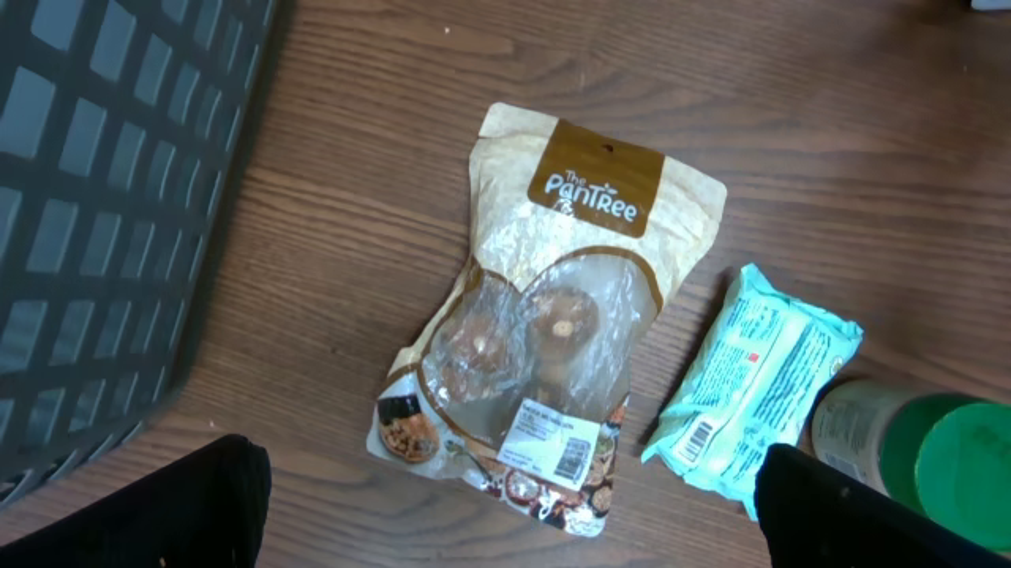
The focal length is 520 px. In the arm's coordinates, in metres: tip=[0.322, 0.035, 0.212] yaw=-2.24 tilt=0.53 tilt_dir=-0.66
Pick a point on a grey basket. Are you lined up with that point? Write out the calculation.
Grey basket: at (111, 190)
Where the gripper would land: (506, 373)
Error right in the picture ≈ -0.153 m
Error up in the picture ≈ 0.076 m
Picture right, in the arm's axes = (cos(yaw), sin(yaw)) = (cos(-2.24), sin(-2.24)) = (-0.620, -0.784)
Picture up, in the arm's axes = (-sin(yaw), cos(yaw)) = (0.784, -0.620)
Move = error right × picture right + error up × picture up = -0.153 × (-0.620, -0.784) + 0.076 × (0.784, -0.620) = (0.154, 0.073) m
Target = tip + move = (0.322, 0.035) + (0.154, 0.073) = (0.476, 0.108) m
Length of the move = √(0.154² + 0.073²) = 0.170 m
Lined up (within 0.02 m)? 0.170 ≥ 0.02, so no
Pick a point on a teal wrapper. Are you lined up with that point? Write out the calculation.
Teal wrapper: at (759, 387)
Where the gripper would land: (506, 373)
Error right in the picture ≈ 0.141 m
Error up in the picture ≈ -0.007 m
Picture right, in the arm's axes = (cos(yaw), sin(yaw)) = (cos(-2.24), sin(-2.24)) = (-0.620, -0.784)
Picture up, in the arm's axes = (-sin(yaw), cos(yaw)) = (0.784, -0.620)
Move = error right × picture right + error up × picture up = 0.141 × (-0.620, -0.784) + (-0.007) × (0.784, -0.620) = (-0.093, -0.106) m
Target = tip + move = (0.322, 0.035) + (-0.093, -0.106) = (0.229, -0.071) m
Length of the move = √((-0.093)² + (-0.106)²) = 0.141 m
Lined up (within 0.02 m)? 0.141 ≥ 0.02, so no
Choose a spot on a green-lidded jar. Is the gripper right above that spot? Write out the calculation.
Green-lidded jar: at (932, 459)
Where the gripper would land: (506, 373)
Error right in the picture ≈ 0.188 m
Error up in the picture ≈ -0.032 m
Picture right, in the arm's axes = (cos(yaw), sin(yaw)) = (cos(-2.24), sin(-2.24)) = (-0.620, -0.784)
Picture up, in the arm's axes = (-sin(yaw), cos(yaw)) = (0.784, -0.620)
Move = error right × picture right + error up × picture up = 0.188 × (-0.620, -0.784) + (-0.032) × (0.784, -0.620) = (-0.142, -0.128) m
Target = tip + move = (0.322, 0.035) + (-0.142, -0.128) = (0.180, -0.093) m
Length of the move = √((-0.142)² + (-0.128)²) = 0.191 m
Lined up (within 0.02 m)? 0.191 ≥ 0.02, so no
